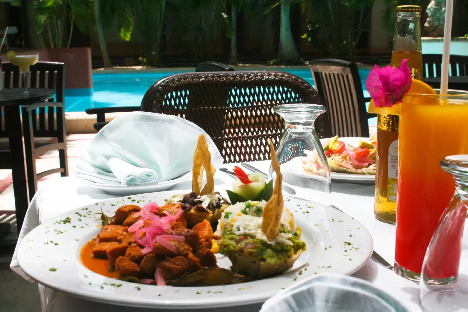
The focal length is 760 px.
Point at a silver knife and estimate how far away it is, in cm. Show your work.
Position in the image: (374, 252)
Edge pixels: (332, 205), (391, 270)
Size in the image = sqrt((391 - 332)**2 + (270 - 205)**2) = 88 px
Real size ~ 8.1 cm
Depth = focal length * real size / size in the image = 760 * 8.1 / 88 = 70.0 cm
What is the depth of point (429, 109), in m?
0.629
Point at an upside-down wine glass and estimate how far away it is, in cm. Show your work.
Position in the image: (302, 149)
Edge pixels: (295, 104), (307, 189)
Size in the image = sqrt((307 - 295)**2 + (189 - 104)**2) = 86 px
Real size ~ 9.3 cm
Depth = focal length * real size / size in the image = 760 * 9.3 / 86 = 82.2 cm
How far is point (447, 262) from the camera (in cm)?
56.4
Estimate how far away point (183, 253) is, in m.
0.658
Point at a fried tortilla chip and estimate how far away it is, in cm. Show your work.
Position in the image: (274, 201)
Edge pixels: (271, 140), (271, 239)
Size in the image = 239 - 140 = 99 px
Real size ~ 8.6 cm
Depth = focal length * real size / size in the image = 760 * 8.6 / 99 = 66.0 cm
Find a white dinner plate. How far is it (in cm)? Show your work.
Position in the image: (84, 283)
Edge pixels: (20, 264), (371, 252)
Size in the image = sqrt((371 - 20)**2 + (264 - 252)**2) = 351 px
Real size ~ 31.1 cm
Depth = focal length * real size / size in the image = 760 * 31.1 / 351 = 67.3 cm
